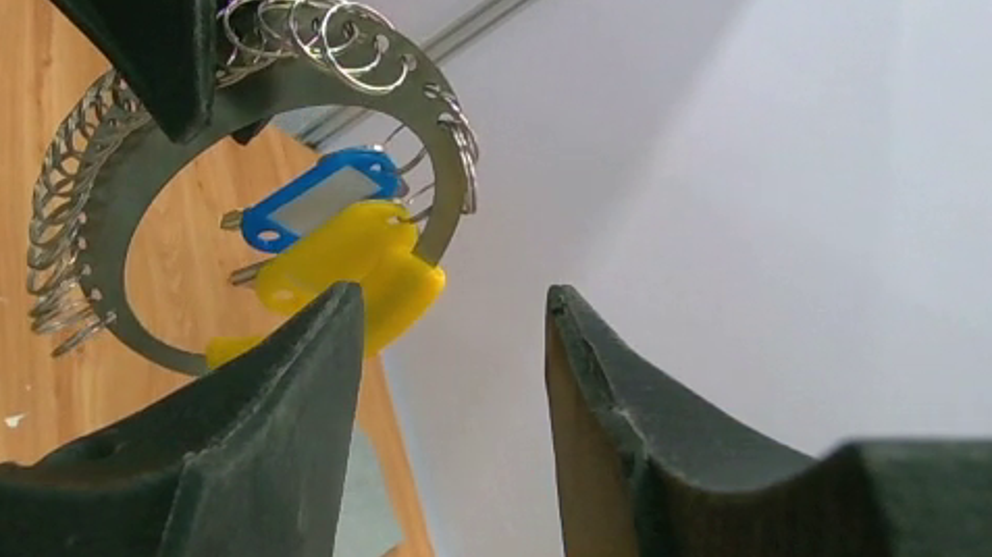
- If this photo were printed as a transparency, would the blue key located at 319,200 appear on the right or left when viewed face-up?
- Left
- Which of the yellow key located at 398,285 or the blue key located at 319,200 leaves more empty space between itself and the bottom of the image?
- The blue key
